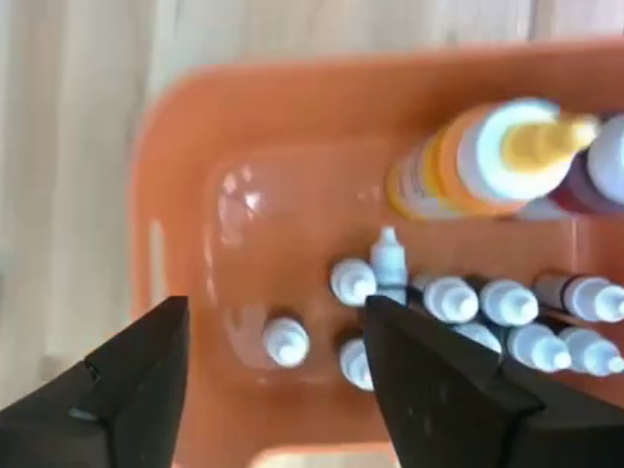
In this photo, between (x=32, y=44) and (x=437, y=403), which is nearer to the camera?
(x=437, y=403)

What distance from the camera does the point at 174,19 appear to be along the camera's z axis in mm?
234

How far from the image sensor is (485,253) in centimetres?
24.5

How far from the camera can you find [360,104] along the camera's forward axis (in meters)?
0.20

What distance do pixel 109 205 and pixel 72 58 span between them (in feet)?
0.24

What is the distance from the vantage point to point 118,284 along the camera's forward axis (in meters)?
0.23

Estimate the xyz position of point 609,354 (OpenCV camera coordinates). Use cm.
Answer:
(11.3, 4.6, 20.7)

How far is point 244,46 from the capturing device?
9.34 inches

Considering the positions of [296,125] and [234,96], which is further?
[296,125]

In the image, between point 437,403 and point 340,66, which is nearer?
point 437,403

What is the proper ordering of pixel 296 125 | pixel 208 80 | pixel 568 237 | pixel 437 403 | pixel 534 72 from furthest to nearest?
pixel 568 237
pixel 296 125
pixel 534 72
pixel 208 80
pixel 437 403

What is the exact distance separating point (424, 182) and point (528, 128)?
0.05 meters

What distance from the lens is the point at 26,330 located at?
229 millimetres

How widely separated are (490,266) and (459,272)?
1.4cm

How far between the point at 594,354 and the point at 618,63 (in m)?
0.11

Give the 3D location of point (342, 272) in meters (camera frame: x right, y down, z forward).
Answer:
(0.012, 0.016, 0.211)

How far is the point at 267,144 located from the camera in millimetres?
232

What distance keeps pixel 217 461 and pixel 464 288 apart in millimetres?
114

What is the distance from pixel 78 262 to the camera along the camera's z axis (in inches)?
9.09

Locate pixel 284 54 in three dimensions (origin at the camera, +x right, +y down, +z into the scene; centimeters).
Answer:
(-1.4, -8.6, 23.9)

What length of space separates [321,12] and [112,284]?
0.543 ft

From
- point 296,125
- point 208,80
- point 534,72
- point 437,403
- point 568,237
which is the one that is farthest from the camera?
point 568,237

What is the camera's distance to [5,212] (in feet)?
0.75
